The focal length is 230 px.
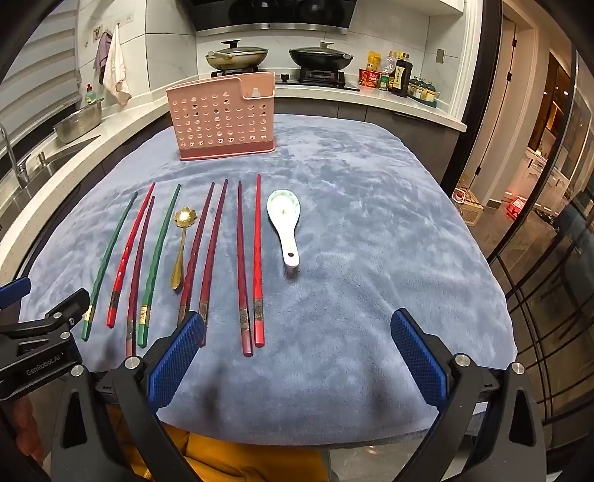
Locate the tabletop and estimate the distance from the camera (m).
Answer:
(371, 222), 0.259 m

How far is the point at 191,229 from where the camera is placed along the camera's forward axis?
0.245 m

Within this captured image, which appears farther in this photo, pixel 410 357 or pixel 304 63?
pixel 304 63

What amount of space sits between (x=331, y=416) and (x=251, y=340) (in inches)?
3.28

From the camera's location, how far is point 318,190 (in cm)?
29.7

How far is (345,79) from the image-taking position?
1090 mm

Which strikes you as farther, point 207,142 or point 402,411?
point 207,142

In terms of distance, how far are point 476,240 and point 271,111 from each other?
6.092 feet

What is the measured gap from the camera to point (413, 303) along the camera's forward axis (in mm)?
189

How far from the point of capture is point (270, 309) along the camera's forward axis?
18.5 centimetres

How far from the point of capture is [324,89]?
75.2cm

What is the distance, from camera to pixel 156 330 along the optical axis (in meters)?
0.162

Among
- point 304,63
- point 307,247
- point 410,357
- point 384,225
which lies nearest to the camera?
point 410,357

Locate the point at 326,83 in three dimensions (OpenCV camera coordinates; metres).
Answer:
(0.131, -0.761, 0.855)

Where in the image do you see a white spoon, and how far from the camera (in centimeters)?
[283, 222], 24.6 centimeters

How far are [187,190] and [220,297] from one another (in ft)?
0.619

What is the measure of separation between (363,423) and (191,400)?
0.406 ft

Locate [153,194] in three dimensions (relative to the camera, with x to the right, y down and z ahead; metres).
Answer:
(-0.216, -0.082, 0.289)

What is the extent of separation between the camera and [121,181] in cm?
32.7
